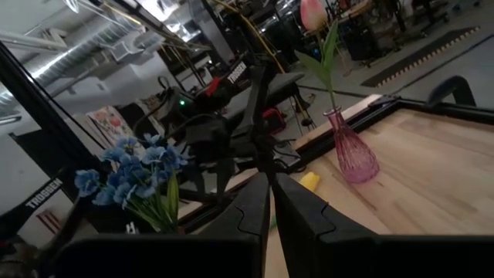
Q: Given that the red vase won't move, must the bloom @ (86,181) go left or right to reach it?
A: right
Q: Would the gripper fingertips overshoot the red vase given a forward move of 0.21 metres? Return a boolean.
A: false
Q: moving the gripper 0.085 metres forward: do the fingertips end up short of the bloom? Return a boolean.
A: true
